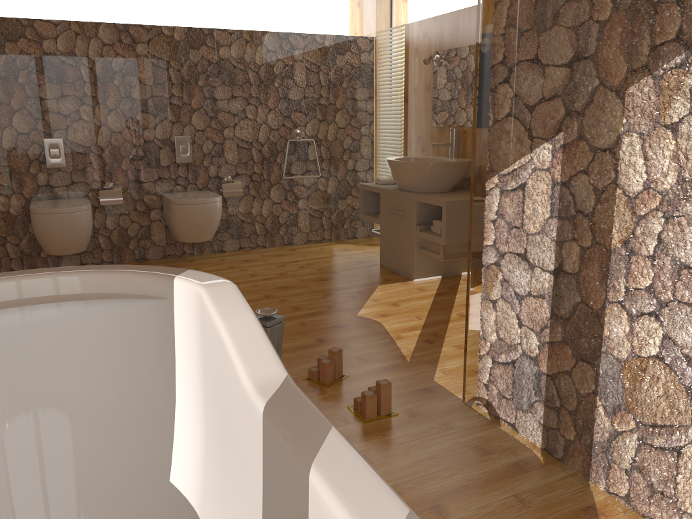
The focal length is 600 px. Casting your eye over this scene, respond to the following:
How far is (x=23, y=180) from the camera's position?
162 inches

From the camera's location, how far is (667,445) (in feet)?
4.86

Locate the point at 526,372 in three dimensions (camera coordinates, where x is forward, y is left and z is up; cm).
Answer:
(192, -58, -36)

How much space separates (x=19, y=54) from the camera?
3.96 m

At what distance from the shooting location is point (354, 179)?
205 inches

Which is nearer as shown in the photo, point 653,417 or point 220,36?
point 653,417

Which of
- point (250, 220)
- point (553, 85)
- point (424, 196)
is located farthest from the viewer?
point (250, 220)

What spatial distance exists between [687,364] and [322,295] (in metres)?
2.43

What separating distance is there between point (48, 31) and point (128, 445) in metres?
3.53

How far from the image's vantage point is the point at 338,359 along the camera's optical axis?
8.08 feet

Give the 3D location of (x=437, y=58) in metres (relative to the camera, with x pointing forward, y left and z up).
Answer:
(4.26, -0.65, 1.43)

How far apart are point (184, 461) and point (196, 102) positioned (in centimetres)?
359

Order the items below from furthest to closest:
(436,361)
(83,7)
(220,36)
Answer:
(220,36), (83,7), (436,361)

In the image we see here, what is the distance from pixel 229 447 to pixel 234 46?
3963 millimetres

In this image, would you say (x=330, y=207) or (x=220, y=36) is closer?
(x=220, y=36)

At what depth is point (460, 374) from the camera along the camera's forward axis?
98.8 inches

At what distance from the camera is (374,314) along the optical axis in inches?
129

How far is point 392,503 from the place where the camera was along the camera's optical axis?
2.39 feet

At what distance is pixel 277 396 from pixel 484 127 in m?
1.31

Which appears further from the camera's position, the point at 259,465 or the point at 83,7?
the point at 83,7

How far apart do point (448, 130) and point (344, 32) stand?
145 cm

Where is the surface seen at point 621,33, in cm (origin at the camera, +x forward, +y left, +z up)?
(147, -68, 56)

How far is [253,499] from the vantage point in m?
1.04
